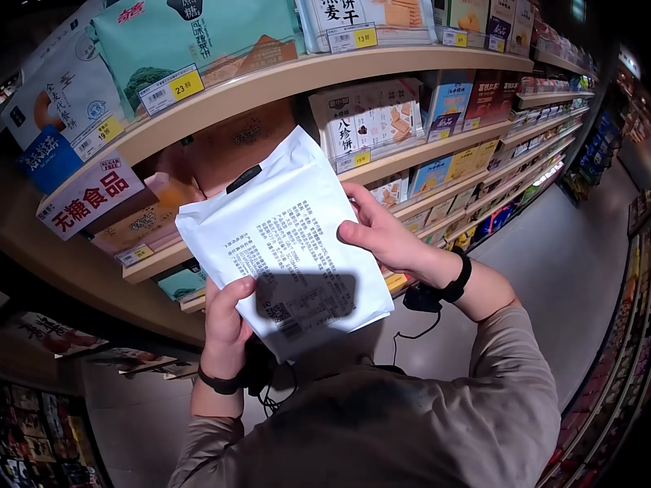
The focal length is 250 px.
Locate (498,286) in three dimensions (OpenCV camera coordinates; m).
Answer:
(0.264, 0.065, 0.309)

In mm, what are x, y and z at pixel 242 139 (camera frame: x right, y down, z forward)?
(-157, -201, 432)

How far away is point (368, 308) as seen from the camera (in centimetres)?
30.3

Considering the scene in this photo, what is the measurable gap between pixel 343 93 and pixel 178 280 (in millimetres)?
589

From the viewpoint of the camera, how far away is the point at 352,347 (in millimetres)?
1278

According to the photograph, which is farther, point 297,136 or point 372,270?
point 372,270

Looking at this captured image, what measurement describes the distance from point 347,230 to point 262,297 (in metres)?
0.12

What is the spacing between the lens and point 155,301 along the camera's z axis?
1.872 feet

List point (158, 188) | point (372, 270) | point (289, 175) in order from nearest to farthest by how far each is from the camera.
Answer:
point (289, 175) → point (372, 270) → point (158, 188)

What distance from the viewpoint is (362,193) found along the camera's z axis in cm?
30.5

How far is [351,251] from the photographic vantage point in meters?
0.28

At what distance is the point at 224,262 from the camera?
25.7 centimetres

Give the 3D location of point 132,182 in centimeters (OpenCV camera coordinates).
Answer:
(-26.2, -8.5, 26.0)

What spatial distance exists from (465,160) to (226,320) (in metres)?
0.79

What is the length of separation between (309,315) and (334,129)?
1.072 ft

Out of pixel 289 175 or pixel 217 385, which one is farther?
pixel 217 385

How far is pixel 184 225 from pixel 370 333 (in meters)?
1.33

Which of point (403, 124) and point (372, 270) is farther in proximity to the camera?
point (403, 124)

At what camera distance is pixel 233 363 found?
0.30 meters

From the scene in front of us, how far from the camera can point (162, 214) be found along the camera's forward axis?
1.211ft

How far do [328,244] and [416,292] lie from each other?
178 mm

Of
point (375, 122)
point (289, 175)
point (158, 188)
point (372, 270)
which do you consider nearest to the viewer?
point (289, 175)

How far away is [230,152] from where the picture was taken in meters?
0.44
